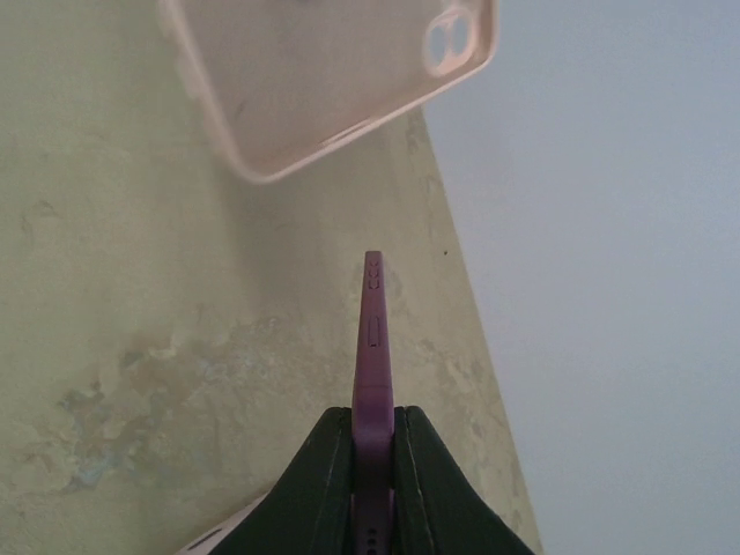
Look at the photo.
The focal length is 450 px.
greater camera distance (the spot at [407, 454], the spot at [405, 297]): The spot at [405, 297]
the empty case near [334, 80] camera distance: 6 inches
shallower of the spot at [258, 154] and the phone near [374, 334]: The phone near [374, 334]
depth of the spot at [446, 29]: 8 inches
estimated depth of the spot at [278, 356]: 12 inches
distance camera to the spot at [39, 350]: 8 inches
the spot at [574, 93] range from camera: 18 inches
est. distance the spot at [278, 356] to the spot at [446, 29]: 8 inches
